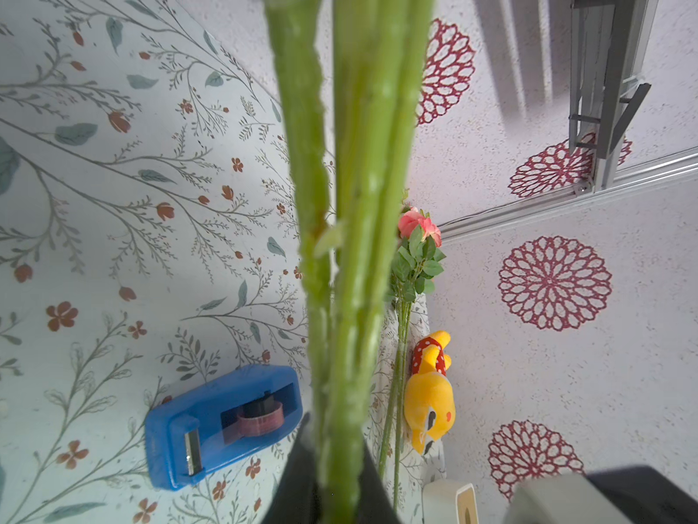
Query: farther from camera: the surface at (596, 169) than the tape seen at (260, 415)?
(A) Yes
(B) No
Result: (A) Yes
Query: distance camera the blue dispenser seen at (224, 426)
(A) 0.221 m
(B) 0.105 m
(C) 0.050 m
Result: (A) 0.221 m
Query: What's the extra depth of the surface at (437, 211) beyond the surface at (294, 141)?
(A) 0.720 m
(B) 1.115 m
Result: (A) 0.720 m
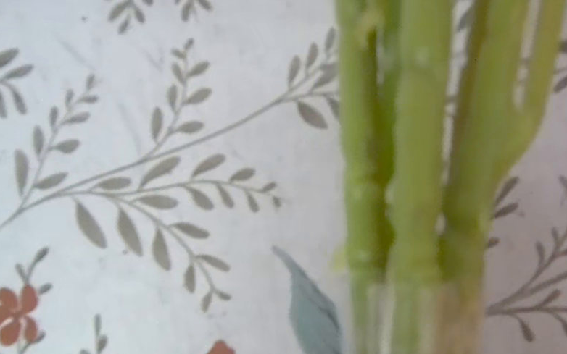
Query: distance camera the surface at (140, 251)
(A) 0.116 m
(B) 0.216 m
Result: (A) 0.116 m
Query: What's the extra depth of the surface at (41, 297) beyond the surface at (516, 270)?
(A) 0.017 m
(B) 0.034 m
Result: (B) 0.034 m
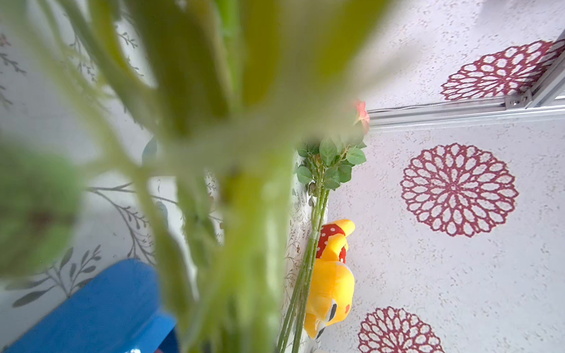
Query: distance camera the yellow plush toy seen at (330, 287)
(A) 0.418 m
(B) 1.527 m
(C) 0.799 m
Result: (A) 0.418 m
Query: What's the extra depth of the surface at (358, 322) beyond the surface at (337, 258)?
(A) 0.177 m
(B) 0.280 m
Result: (A) 0.177 m
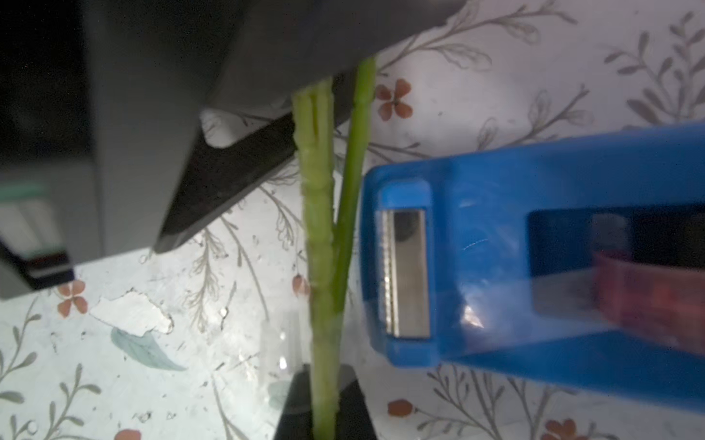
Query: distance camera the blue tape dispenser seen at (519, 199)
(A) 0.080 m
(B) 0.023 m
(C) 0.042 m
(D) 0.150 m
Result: (A) 0.080 m
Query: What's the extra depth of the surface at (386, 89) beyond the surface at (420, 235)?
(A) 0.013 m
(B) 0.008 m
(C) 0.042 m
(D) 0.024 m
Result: (C) 0.042 m
